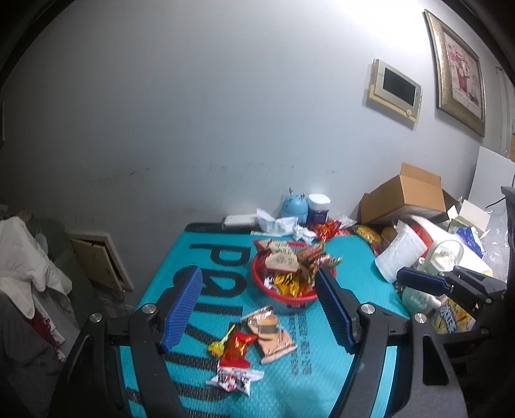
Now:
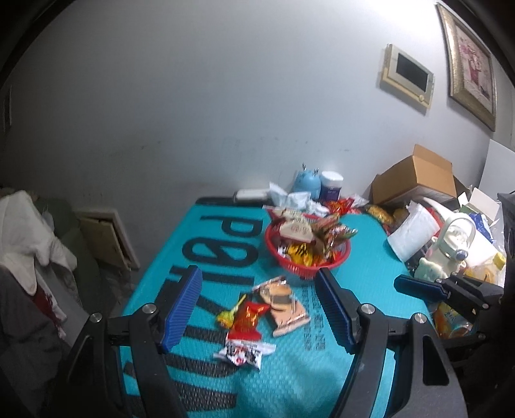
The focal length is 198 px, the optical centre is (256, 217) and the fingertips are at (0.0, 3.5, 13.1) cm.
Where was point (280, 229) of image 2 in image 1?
[265, 261]
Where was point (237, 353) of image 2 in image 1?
[227, 380]
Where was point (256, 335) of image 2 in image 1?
[245, 363]
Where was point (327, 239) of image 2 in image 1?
[312, 269]
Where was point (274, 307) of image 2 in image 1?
[262, 337]
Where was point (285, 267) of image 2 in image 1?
[271, 296]
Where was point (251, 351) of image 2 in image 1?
[240, 378]
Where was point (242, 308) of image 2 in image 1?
[231, 337]
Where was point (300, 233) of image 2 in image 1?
[286, 264]
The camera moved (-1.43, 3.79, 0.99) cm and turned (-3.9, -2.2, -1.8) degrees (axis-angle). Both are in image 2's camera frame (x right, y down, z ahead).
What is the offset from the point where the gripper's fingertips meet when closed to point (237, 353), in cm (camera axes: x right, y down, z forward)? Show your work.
In image 1: (227, 380)
Lens distortion: too large to triangulate
Depth by eye ≈ 22.0 cm
Right of the camera ≈ -2.6 cm
Down from the camera ≈ 18.4 cm
Offset = (right, down, depth) - fingertips = (-2.6, 18.4, 22.0) - (0.0, 3.5, 13.1) = (-2.6, 14.9, 8.9) cm
Between the fingers? no
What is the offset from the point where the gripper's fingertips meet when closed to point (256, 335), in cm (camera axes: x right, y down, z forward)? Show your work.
In image 1: (245, 363)
Lens distortion: too large to triangulate
Depth by eye ≈ 25.2 cm
Right of the camera ≈ 0.0 cm
Down from the camera ≈ 17.3 cm
Offset = (right, down, depth) - fingertips = (0.0, 17.3, 25.2) - (0.0, 3.5, 13.1) = (0.0, 13.8, 12.1) cm
Between the fingers? no
